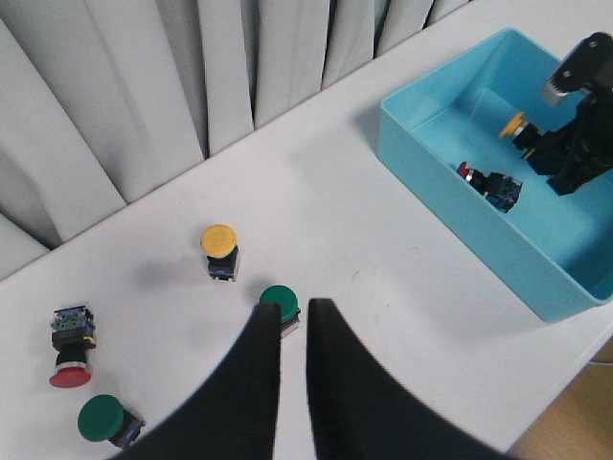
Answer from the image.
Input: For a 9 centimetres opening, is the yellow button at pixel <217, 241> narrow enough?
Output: Yes.
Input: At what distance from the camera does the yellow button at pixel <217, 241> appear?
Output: 49.4 centimetres.
